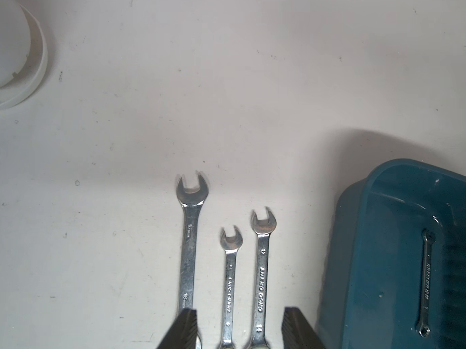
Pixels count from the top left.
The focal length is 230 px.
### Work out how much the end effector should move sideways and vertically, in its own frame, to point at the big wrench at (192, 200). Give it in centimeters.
Left: 5 centimeters; down: 3 centimeters.

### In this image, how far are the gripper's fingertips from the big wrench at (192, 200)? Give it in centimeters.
16 centimeters.

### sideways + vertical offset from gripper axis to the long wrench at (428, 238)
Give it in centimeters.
Right: 22 centimeters; down: 8 centimeters.

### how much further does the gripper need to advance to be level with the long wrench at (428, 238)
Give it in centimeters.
15 centimeters.

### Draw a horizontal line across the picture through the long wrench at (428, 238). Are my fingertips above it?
No.

